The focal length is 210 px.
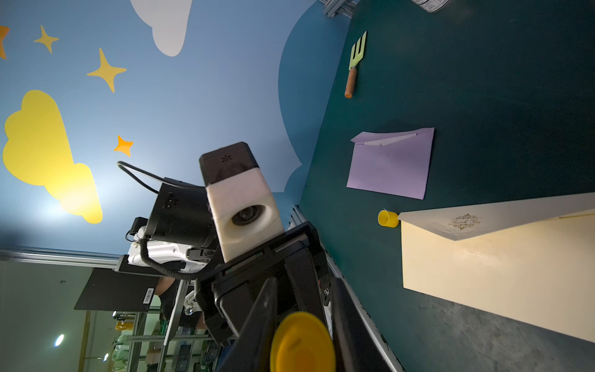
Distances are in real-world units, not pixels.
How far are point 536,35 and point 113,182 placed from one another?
3.178 ft

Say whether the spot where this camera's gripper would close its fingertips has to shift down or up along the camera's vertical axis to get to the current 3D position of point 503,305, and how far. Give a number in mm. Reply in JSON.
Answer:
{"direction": "down", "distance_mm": 78}

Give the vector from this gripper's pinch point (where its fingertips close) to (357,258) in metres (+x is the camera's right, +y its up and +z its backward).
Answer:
(0.122, -0.115, -0.348)

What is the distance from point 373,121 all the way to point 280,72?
0.378 metres

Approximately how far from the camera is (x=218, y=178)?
11.5 cm

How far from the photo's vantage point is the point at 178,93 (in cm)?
64.5

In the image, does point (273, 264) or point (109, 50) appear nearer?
point (273, 264)

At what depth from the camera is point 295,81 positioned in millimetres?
717

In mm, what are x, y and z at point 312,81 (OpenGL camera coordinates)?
(54, 300, -729)

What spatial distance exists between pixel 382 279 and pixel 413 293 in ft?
0.203

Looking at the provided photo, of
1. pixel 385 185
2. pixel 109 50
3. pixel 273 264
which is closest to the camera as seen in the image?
pixel 273 264

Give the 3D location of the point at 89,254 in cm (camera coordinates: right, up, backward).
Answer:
(-68.9, -25.0, -68.9)

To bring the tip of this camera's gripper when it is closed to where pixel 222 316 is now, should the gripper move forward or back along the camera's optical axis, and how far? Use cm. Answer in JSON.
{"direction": "forward", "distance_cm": 5.4}

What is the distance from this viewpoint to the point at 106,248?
0.701m

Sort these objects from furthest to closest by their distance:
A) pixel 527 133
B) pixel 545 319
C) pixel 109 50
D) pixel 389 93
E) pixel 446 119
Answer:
pixel 109 50
pixel 389 93
pixel 446 119
pixel 527 133
pixel 545 319

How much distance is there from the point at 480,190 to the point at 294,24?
2.210 feet

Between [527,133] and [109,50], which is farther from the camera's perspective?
[109,50]

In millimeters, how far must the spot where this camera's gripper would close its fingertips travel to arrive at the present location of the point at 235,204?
55

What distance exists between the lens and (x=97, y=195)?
0.656 metres

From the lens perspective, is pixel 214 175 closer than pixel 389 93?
Yes

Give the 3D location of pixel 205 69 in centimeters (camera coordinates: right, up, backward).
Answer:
(-28.6, 30.3, -64.8)

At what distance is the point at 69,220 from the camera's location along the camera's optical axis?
0.656 m

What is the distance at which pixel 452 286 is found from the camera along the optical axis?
0.265m

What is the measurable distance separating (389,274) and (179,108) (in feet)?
2.303

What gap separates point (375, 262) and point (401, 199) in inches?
4.82

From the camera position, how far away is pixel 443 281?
27.5 centimetres

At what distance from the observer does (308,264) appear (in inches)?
5.94
